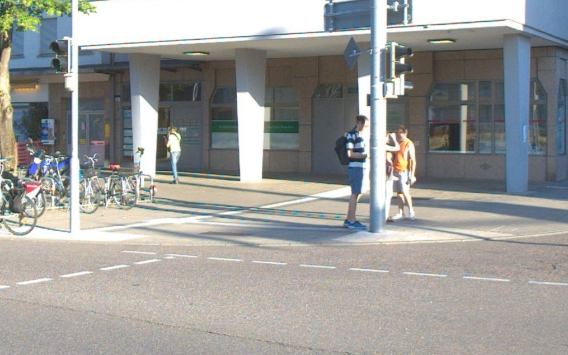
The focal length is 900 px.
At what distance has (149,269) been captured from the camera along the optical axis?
10922 mm

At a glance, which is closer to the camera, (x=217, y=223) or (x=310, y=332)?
(x=310, y=332)

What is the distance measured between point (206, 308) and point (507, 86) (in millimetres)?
17813

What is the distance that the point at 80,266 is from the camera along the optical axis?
11.1 meters

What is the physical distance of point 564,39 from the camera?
27659 mm

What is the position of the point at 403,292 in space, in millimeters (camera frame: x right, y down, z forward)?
(1193, 1102, 9302)

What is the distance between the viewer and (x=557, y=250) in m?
13.4

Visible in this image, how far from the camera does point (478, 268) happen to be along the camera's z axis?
11376 millimetres

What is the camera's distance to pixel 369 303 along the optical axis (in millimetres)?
8828

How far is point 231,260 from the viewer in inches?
471

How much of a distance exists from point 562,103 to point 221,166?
12252mm

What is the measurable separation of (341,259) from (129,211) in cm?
862

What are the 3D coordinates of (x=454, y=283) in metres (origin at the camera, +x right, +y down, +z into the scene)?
(1.83, 1.09, 10.02)

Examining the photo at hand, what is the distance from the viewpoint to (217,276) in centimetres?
1051

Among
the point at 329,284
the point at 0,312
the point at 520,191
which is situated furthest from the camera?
the point at 520,191

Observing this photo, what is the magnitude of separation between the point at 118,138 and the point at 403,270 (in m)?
26.8

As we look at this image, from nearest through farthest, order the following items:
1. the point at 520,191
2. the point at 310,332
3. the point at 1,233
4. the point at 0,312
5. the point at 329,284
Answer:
1. the point at 310,332
2. the point at 0,312
3. the point at 329,284
4. the point at 1,233
5. the point at 520,191

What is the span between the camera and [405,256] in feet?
41.4

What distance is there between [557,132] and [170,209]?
13.5m

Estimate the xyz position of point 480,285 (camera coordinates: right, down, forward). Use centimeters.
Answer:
(210, 110, 997)

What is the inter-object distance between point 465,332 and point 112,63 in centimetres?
3052

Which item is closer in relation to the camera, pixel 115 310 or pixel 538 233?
pixel 115 310

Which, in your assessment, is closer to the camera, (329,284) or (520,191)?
(329,284)
